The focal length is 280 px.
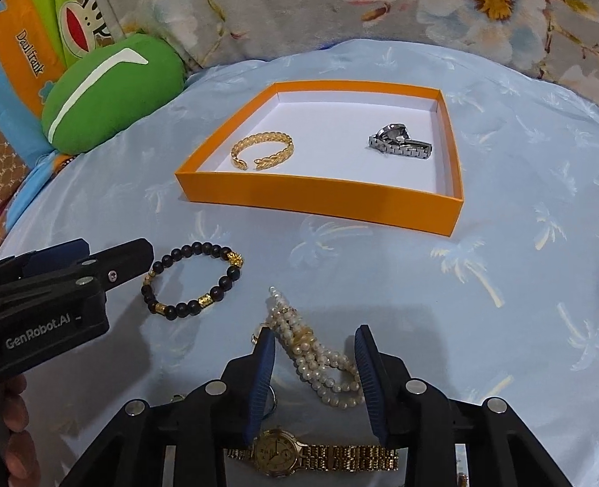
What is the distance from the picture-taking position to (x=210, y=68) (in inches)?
19.46

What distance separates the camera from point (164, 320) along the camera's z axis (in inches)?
5.93

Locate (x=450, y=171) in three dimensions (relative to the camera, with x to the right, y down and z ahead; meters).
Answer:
(0.110, -0.056, 0.178)

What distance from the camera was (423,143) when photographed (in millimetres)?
214

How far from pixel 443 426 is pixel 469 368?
7.2 cm

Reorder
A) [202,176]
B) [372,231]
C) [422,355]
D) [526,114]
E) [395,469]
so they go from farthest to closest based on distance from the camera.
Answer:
[526,114], [202,176], [372,231], [422,355], [395,469]

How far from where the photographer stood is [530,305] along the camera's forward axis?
0.118 metres

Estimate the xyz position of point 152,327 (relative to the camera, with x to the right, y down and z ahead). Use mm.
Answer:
(-92, 50, 148)

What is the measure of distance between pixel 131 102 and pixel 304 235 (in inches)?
20.28

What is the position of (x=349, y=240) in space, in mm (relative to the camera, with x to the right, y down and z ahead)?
(31, -2, 169)

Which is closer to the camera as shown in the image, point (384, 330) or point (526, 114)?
point (384, 330)

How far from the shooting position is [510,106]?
24.8 centimetres

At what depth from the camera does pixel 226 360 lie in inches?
5.11

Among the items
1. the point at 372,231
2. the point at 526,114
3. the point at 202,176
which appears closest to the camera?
the point at 372,231

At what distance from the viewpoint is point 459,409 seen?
2.45 inches

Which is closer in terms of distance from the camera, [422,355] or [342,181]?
[422,355]

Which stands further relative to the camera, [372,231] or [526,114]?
[526,114]

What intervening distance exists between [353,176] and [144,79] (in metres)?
0.518

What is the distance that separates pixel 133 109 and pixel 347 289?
1.818 ft

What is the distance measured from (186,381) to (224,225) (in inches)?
4.41

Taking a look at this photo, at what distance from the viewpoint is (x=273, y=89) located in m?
0.320

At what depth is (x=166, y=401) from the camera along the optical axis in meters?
0.117

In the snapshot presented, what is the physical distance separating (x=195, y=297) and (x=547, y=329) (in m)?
0.215
